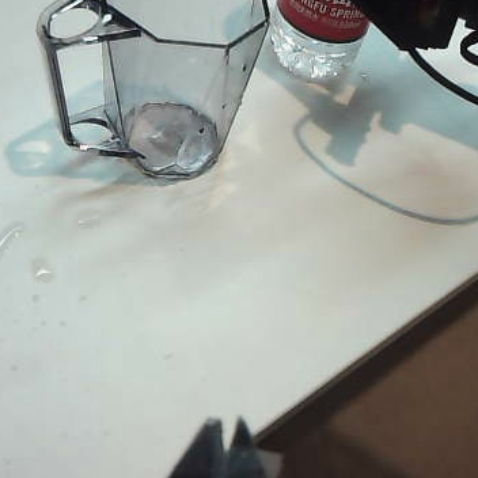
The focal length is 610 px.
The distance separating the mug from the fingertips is 21.5 centimeters.
